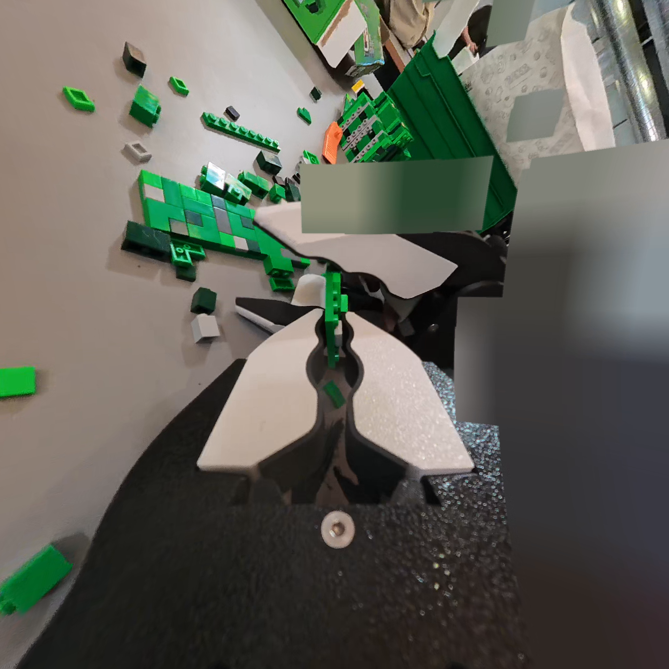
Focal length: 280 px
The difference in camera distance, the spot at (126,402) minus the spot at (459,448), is 3.1 cm.
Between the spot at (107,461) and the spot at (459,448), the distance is 10.5 cm.
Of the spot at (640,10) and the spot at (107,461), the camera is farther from the spot at (640,10).
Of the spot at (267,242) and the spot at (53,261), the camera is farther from the spot at (267,242).
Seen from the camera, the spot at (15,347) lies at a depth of 8.4 cm.
